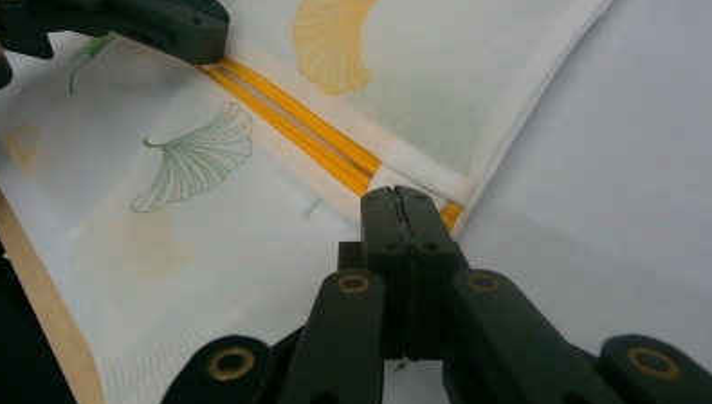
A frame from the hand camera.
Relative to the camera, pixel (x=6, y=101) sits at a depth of 24.3 centimeters.
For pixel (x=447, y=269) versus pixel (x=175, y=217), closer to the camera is pixel (x=447, y=269).
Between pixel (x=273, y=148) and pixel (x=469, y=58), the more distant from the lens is pixel (x=273, y=148).
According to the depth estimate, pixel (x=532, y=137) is 10.5 centimeters from the camera.
